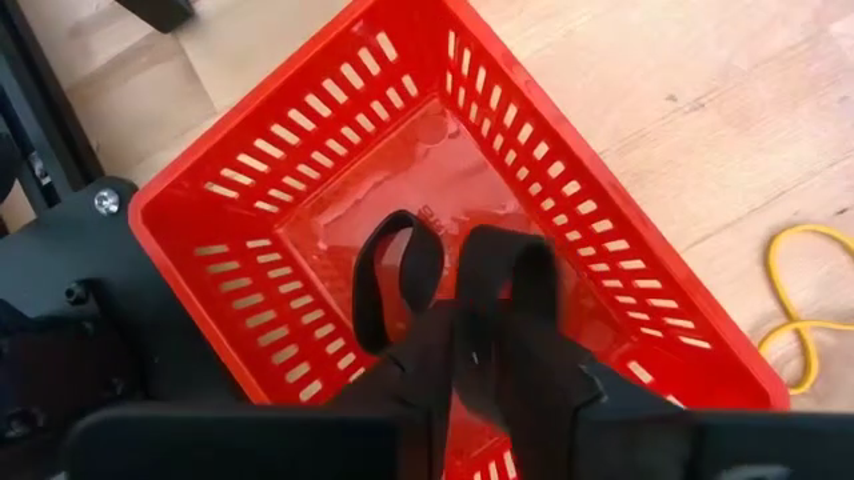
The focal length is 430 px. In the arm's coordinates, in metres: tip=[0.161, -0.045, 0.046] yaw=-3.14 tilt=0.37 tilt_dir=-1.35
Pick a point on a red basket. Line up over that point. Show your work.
Red basket: at (399, 200)
Going straight down, the gripper lands at: (470, 294)
Offset right in the picture ≈ -0.028 m
Offset up in the picture ≈ 0.037 m
Picture right, in the arm's axes = (cos(yaw), sin(yaw)) = (cos(-3.14), sin(-3.14)) = (-1.000, -0.002)
Picture up, in the arm's axes = (-sin(yaw), cos(yaw)) = (0.002, -1.000)
Move = offset right · picture right + offset up · picture up = -0.028 · (-1.000, -0.002) + 0.037 · (0.002, -1.000) = (0.028, -0.037) m
Target = tip + move = (0.161, -0.045) + (0.028, -0.037) = (0.189, -0.082) m
Distance to move = √(0.028² + (-0.037)²) = 0.046 m
Lined up before the move (within 0.02 m)? 0.046 ≥ 0.02, so no
